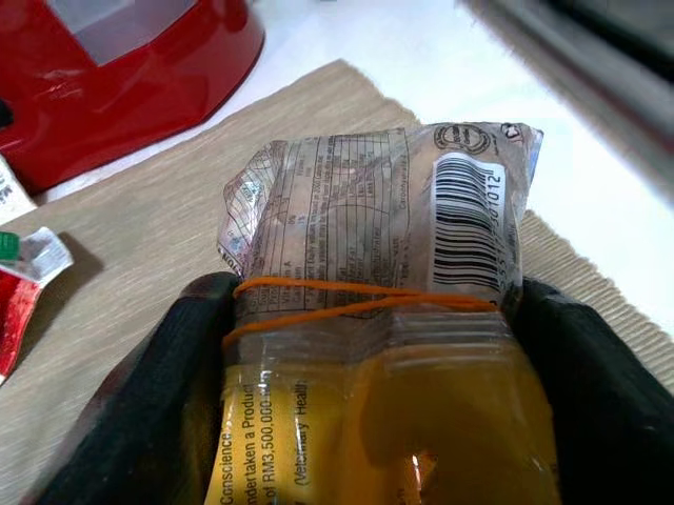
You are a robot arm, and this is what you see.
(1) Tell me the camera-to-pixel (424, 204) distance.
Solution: 0.083 m.
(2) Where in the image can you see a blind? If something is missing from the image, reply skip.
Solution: skip
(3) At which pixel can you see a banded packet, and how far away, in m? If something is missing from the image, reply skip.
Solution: (379, 253), 0.081 m
